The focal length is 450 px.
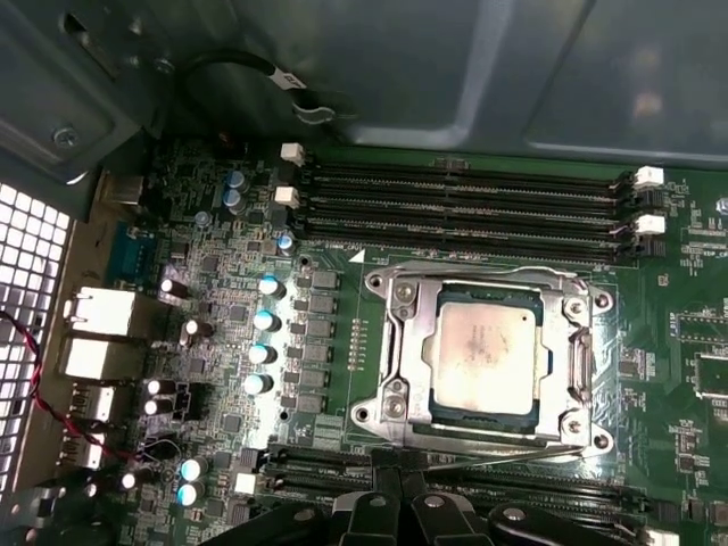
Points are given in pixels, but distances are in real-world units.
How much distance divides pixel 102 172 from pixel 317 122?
0.091 meters

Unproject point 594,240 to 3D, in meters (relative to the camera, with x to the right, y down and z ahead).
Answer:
(0.098, -0.016, 0.190)

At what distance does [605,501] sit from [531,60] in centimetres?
16.0

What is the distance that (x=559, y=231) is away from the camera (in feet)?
0.623

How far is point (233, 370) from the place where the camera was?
19.1 cm

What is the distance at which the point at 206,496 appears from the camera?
18.2cm

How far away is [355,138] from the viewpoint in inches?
8.19

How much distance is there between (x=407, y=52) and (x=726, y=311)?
16.4 centimetres

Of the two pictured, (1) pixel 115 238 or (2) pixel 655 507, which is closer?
(2) pixel 655 507

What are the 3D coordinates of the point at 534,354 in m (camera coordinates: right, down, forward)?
(0.067, 0.030, 0.177)

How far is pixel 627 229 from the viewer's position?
0.180 m

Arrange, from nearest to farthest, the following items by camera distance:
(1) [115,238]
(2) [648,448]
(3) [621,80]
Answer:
(3) [621,80]
(2) [648,448]
(1) [115,238]

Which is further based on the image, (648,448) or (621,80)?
(648,448)

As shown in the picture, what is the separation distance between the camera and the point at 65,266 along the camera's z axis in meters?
0.168

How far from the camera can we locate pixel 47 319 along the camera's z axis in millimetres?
163

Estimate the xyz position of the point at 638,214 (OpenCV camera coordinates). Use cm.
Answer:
(11.1, -2.6, 17.9)

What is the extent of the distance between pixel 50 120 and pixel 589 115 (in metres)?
0.186

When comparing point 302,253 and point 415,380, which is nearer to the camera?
point 415,380

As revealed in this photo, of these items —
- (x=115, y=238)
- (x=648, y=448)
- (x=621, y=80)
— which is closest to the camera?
(x=621, y=80)

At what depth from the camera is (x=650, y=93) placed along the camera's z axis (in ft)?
0.508

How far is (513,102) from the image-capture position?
168 millimetres

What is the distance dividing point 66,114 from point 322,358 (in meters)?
0.121
